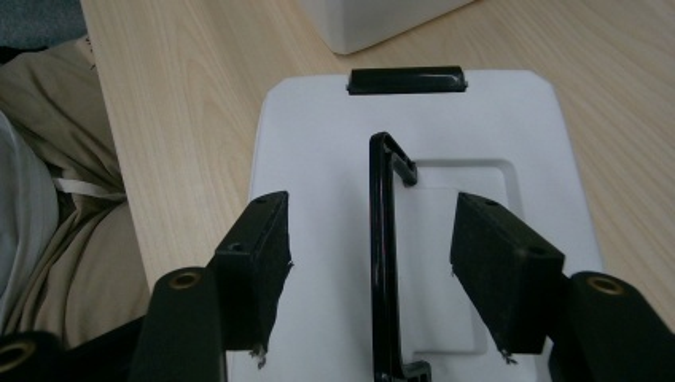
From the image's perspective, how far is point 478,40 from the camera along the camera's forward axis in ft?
0.821

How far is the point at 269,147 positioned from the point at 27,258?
0.844ft

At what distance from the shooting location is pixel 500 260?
0.078 metres

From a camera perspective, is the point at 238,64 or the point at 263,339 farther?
the point at 238,64

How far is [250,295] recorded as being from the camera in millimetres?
74

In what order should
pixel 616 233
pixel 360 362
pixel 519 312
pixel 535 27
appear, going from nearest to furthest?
1. pixel 519 312
2. pixel 360 362
3. pixel 616 233
4. pixel 535 27

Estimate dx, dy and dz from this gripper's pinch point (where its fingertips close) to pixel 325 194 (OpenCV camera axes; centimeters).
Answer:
(-1.5, -0.4, 8.6)

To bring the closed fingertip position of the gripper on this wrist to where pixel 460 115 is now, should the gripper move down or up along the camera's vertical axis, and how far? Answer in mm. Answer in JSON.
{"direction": "up", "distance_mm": 51}

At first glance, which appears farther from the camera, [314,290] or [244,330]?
[314,290]

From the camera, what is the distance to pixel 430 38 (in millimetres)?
254

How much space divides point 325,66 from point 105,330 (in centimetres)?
27.4

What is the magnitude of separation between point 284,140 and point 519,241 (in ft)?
0.521

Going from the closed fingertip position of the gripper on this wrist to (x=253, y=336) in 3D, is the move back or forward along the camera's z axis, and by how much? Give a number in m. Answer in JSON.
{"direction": "back", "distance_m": 0.035}

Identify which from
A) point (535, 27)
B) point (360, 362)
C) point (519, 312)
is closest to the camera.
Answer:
point (519, 312)

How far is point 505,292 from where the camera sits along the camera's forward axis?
76mm

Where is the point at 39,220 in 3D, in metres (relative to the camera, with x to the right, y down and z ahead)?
(-0.269, 0.027, 0.310)

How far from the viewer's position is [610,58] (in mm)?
237

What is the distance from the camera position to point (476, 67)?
0.242m

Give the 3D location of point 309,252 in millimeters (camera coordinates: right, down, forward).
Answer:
(-15, 33, 188)

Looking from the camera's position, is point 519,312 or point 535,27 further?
point 535,27

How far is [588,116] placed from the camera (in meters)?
0.223

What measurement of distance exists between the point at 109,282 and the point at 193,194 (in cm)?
14.2

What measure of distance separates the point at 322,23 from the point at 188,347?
23.3 centimetres

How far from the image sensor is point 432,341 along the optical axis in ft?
0.557

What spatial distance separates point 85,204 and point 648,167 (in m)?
0.461

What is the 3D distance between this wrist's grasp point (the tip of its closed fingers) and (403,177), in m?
0.082

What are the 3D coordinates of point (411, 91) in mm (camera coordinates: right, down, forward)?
(46, -61, 214)
